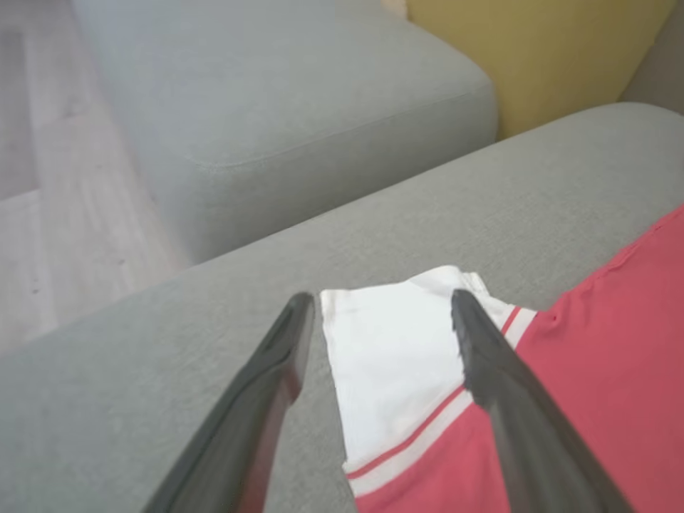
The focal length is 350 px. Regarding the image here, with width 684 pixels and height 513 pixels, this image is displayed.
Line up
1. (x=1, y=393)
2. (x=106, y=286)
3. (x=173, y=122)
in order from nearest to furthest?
(x=1, y=393)
(x=173, y=122)
(x=106, y=286)

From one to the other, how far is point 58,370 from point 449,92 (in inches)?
22.41

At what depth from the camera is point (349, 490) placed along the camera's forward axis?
6.91 inches

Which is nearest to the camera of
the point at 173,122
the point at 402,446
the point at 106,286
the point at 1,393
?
the point at 402,446

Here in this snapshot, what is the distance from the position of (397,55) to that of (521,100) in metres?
0.244

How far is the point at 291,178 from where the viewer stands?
0.454 m

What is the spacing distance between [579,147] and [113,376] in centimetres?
50.4

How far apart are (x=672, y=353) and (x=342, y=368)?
9.06 inches

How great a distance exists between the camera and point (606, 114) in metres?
0.467

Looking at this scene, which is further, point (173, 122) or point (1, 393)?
point (173, 122)

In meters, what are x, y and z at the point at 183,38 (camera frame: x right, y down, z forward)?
(-0.249, -0.345, 0.579)

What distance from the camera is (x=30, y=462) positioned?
19.7 centimetres

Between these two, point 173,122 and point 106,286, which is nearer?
point 173,122

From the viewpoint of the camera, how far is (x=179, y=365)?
23.0 cm

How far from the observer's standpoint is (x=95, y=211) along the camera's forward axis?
85.3cm

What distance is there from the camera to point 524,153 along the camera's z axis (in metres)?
0.387

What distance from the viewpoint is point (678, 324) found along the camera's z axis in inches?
8.80

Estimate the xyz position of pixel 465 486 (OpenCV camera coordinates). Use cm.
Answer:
(6.5, 12.2, 17.2)

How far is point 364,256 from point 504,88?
54.1 centimetres

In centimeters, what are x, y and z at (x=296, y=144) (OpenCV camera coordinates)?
(-5.7, -14.1, 45.1)

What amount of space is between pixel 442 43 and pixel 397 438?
0.699m

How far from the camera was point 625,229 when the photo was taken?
0.945ft

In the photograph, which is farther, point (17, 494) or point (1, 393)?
point (1, 393)
